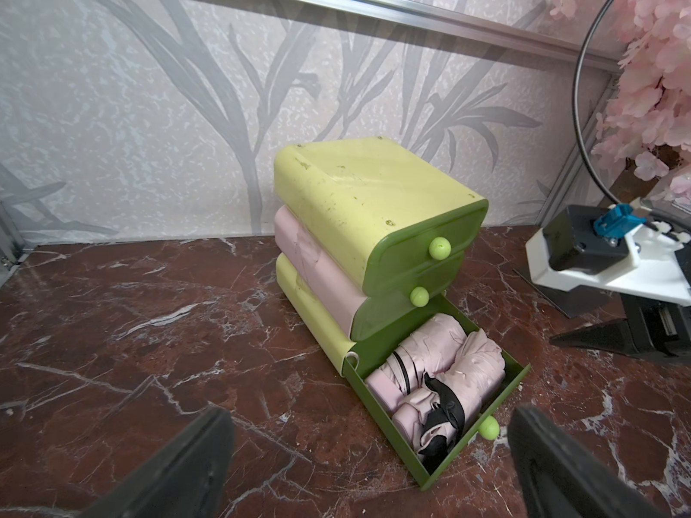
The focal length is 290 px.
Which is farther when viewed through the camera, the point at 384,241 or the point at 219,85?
the point at 219,85

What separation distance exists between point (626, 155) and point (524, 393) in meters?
0.39

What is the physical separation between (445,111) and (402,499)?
24.56 inches

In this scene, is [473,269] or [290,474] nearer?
[290,474]

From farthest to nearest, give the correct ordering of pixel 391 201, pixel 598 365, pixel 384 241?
1. pixel 598 365
2. pixel 391 201
3. pixel 384 241

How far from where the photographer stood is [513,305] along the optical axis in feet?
1.75

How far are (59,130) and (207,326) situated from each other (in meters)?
0.36

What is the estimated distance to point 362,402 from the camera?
0.35 metres

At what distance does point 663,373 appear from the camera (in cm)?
44.5

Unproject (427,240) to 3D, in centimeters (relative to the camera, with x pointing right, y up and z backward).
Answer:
(8.8, 1.9, -30.1)

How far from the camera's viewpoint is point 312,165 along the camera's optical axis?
1.089 feet

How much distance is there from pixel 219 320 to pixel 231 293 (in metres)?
0.05

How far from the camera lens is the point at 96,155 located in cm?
50.4

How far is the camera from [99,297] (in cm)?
45.9

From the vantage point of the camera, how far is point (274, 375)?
389 millimetres

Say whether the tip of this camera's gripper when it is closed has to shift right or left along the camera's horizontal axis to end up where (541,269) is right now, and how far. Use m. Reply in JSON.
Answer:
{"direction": "right", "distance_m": 0.117}

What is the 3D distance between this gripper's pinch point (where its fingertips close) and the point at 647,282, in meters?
0.19

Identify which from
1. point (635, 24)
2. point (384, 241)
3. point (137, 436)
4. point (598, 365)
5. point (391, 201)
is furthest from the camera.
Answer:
point (598, 365)

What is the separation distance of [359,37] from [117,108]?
396 mm

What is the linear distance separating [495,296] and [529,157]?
1.323ft

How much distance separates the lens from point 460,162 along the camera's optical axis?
26.65 inches

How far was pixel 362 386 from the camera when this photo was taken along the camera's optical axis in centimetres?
33.9

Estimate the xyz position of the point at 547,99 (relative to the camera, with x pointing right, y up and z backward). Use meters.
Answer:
(0.471, 0.347, -0.632)

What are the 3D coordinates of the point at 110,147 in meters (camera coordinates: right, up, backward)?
(-0.376, 0.168, -0.502)

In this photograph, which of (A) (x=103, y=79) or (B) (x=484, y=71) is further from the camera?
(B) (x=484, y=71)

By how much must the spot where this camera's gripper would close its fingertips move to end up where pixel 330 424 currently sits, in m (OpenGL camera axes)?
(-0.025, -0.134, -0.254)

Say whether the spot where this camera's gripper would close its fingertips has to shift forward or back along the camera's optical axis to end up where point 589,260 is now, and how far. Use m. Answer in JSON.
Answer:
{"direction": "forward", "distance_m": 0.057}
